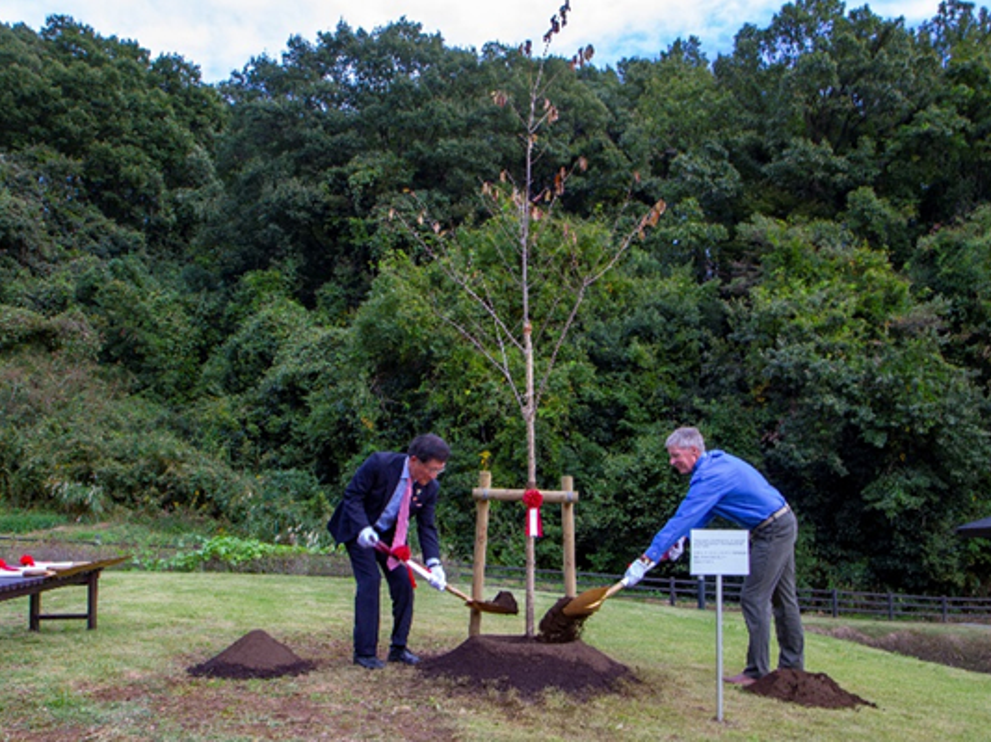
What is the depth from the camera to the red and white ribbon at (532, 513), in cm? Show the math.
Opposite edges: (532, 488), (532, 537)
Real size across the view ≈ 35.5 cm
Size in the image = 537 - 488 = 49 px
Focal length ≈ 890 px
Distance from the camera = focal length * real size / size in the image = 890 * 35.5 / 49 = 644.8 cm
